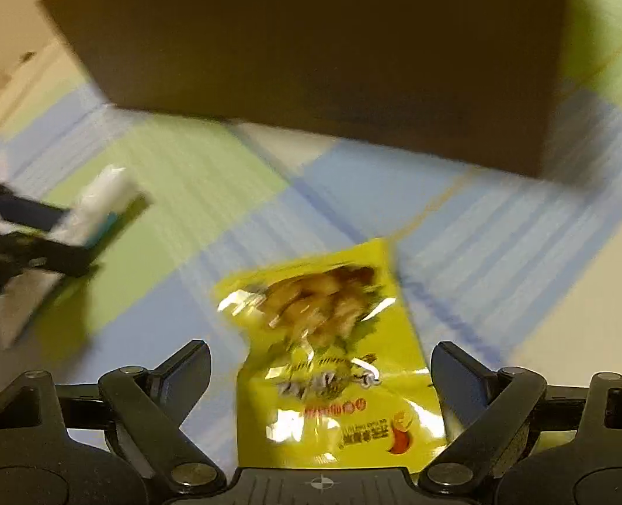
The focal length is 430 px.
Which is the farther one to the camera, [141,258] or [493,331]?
[141,258]

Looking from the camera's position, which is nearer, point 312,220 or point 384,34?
point 384,34

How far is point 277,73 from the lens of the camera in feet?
0.713

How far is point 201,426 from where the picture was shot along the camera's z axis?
18.1cm

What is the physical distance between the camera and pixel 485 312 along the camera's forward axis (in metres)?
0.174

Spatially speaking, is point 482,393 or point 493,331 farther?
point 493,331

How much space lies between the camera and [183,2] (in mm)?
194

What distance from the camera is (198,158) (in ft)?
0.893

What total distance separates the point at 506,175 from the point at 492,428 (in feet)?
0.542

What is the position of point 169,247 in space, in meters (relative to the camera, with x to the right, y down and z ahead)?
(-0.080, -0.003, 0.240)

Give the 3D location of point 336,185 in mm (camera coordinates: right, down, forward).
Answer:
(13, -35, 230)

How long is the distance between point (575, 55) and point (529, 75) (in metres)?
0.146

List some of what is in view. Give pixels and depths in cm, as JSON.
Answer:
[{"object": "yellow snack packet", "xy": [334, 359], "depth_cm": 15.3}, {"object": "tube", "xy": [100, 202], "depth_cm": 24.0}]

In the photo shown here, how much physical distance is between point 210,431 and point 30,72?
1.532 m

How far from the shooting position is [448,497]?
0.053 m

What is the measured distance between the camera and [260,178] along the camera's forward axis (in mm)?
247

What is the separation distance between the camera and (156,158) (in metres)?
0.284

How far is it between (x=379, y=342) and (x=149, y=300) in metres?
0.134
